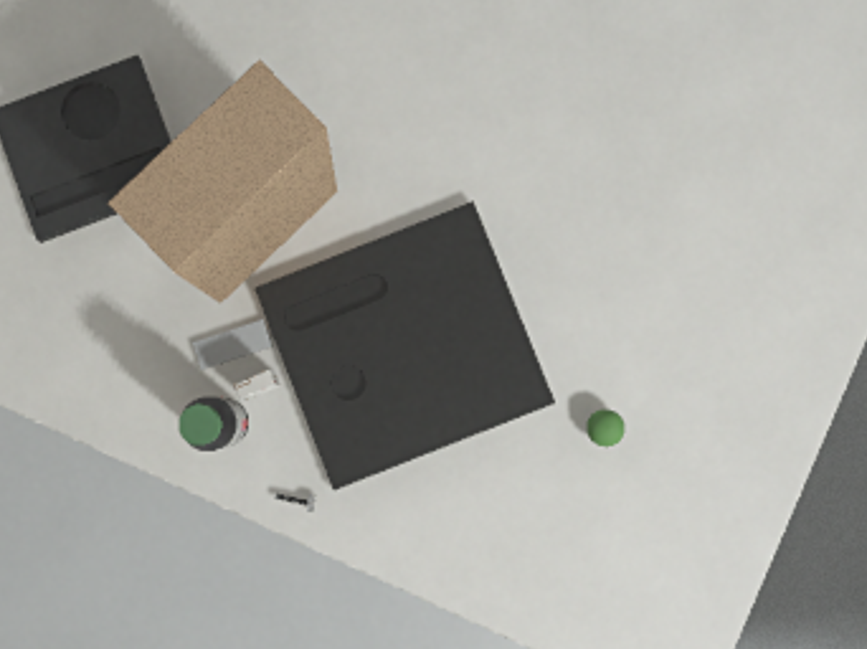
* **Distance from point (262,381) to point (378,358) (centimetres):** 10.4
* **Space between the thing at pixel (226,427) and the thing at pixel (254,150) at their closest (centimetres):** 8.1
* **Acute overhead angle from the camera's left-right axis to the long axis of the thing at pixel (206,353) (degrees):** 19
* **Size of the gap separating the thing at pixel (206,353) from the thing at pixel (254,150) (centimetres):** 2.5
